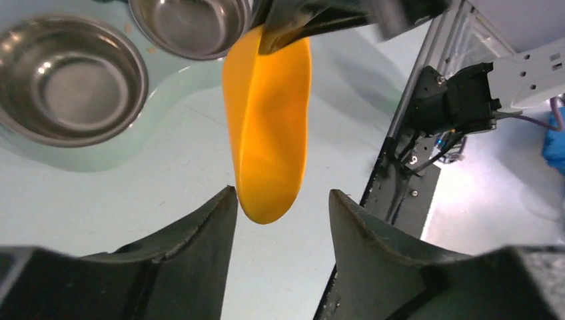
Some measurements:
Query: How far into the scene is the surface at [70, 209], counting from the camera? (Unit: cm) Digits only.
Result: 29.9
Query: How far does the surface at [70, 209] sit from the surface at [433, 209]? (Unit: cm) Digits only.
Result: 51.2
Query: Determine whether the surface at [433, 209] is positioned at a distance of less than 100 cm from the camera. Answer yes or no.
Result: yes
